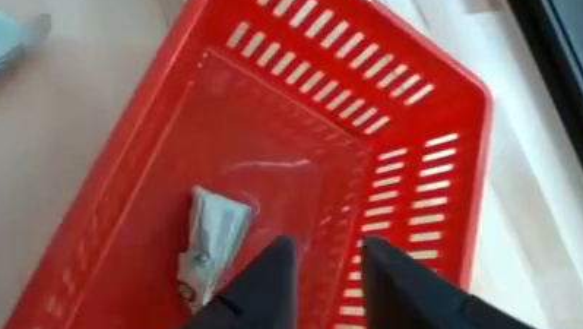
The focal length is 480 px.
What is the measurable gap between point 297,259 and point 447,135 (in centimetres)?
7.6

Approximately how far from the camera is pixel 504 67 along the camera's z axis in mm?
293

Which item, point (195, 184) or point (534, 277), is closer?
point (195, 184)

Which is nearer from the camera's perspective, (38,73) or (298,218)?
(38,73)

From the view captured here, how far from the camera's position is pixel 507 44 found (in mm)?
302

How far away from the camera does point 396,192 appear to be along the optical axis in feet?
0.631

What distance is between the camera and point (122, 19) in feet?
0.586

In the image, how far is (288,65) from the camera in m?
0.190

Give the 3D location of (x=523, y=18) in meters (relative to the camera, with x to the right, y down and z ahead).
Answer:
(0.152, -0.096, 0.314)

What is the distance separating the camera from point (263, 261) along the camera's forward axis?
9.1 centimetres

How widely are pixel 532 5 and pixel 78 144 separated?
0.289 m

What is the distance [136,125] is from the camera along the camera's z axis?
11.1cm

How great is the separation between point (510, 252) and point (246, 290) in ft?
0.694

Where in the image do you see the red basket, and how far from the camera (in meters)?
(311, 139), 0.203 meters

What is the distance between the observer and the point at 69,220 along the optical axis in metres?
0.100

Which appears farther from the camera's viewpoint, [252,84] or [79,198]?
[252,84]

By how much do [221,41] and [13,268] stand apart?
0.105 m

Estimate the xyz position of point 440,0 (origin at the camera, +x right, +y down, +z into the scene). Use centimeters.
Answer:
(8.7, -9.5, 28.1)
